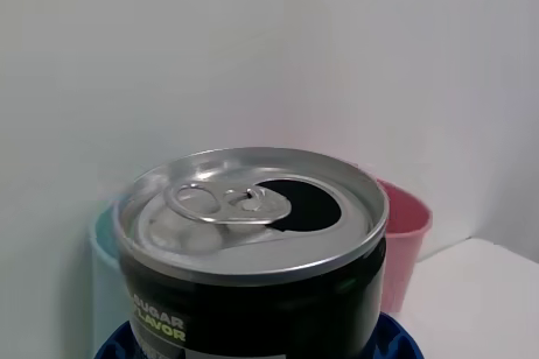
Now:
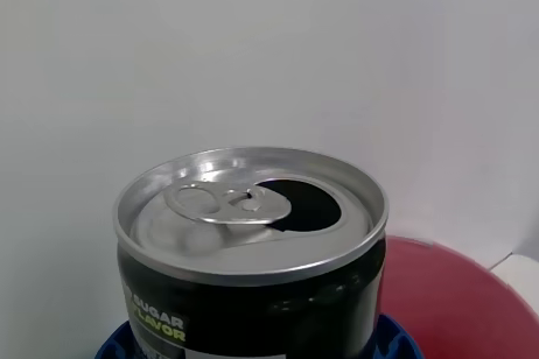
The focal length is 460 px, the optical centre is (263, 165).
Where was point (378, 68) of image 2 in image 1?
[292, 26]
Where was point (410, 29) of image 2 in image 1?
[312, 1]
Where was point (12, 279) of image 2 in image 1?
[50, 129]
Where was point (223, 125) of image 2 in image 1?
[181, 49]
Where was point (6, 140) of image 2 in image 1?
[52, 34]
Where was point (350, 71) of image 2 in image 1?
[270, 25]
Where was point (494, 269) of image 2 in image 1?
[453, 247]
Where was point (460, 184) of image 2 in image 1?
[390, 143]
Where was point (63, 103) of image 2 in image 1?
[83, 16]
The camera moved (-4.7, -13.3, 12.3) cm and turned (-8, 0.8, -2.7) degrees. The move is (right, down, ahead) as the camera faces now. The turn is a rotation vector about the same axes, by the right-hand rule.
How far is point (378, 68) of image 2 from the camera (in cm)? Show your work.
Match in image 1: (292, 26)
Lens distortion: small
Without the rotation = (292, 26) rotated by (8, -0.8, 2.7) degrees = (295, -46)
Disparity in y = -46 - 68 = -114 px
Pixels from centre = -46 - 165 = -211 px
Depth = (focal length * move down - pixels from centre * move ahead) / disparity = (460 * (-13.3) - (-211) * 12.3) / (-114) = (-6118 - (-2595.3)) / (-114) = -3522.7 / (-114) = 30.9 cm
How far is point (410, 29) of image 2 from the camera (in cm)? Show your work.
Match in image 1: (312, 1)
Lens distortion: small
Without the rotation = (312, 1) rotated by (8, -0.8, 2.7) degrees = (318, -73)
Disparity in y = -73 - 29 = -102 px
Pixels from centre = -73 - 165 = -238 px
Depth = (focal length * move down - pixels from centre * move ahead) / disparity = (460 * (-13.3) - (-238) * 12.3) / (-102) = (-6118 - (-2927.4)) / (-102) = -3190.6 / (-102) = 31.3 cm
